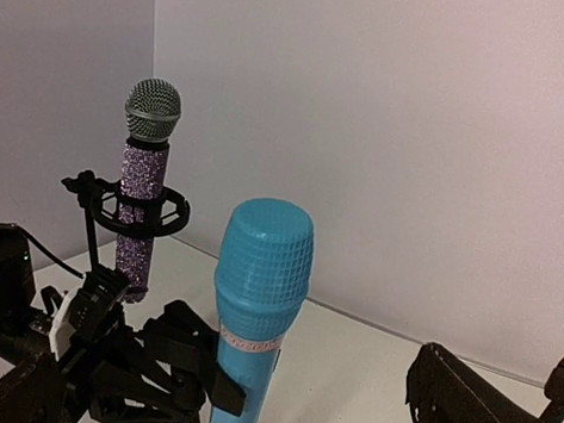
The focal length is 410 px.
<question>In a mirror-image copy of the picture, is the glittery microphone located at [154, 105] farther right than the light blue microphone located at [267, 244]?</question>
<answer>yes</answer>
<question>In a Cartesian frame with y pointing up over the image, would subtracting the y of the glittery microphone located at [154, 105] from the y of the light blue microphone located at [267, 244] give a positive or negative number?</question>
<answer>negative</answer>
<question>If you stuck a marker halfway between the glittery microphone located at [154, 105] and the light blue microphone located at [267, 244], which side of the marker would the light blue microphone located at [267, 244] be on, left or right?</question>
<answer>right</answer>
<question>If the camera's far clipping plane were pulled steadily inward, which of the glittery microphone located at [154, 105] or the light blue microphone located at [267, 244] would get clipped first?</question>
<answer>the glittery microphone</answer>
